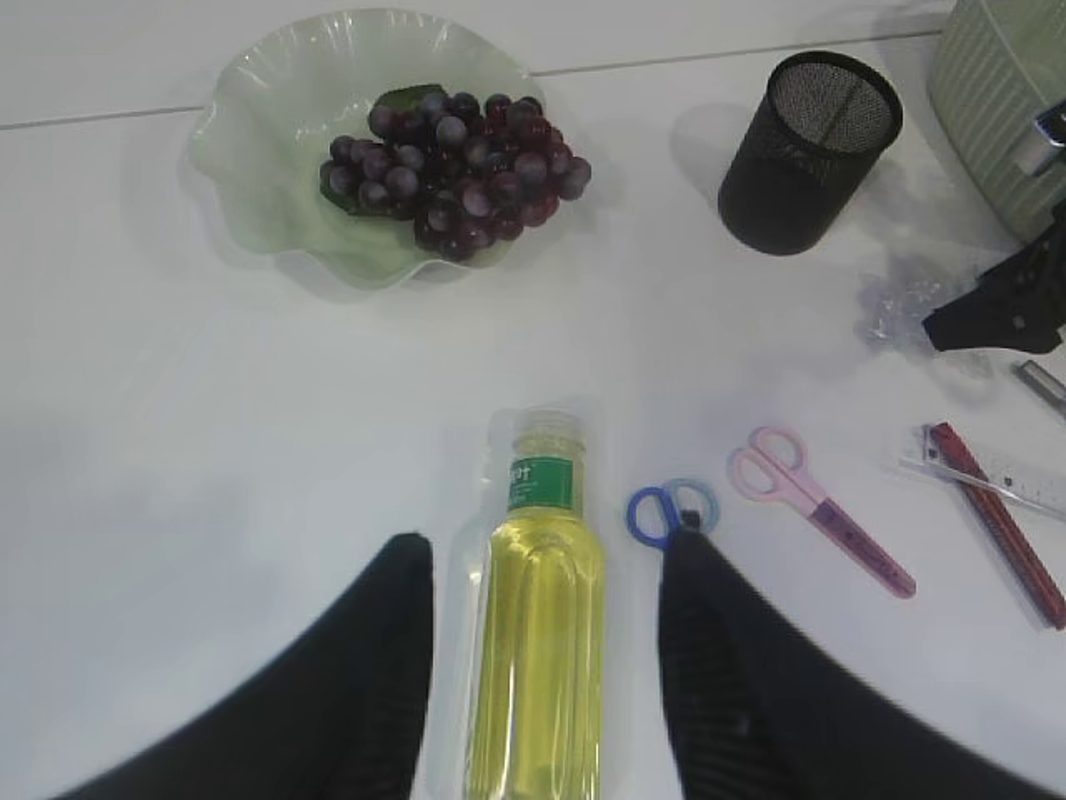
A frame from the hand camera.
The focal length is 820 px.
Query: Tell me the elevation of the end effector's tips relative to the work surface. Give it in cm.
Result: 33.1 cm
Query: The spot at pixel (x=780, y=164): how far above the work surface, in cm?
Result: 7.8 cm
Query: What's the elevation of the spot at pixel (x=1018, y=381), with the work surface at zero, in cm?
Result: 0.0 cm
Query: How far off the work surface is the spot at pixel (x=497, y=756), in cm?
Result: 3.7 cm
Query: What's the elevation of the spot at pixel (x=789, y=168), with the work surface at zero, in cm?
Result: 7.9 cm
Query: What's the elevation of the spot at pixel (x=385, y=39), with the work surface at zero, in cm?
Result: 4.7 cm
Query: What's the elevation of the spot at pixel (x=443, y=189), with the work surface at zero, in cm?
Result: 5.2 cm
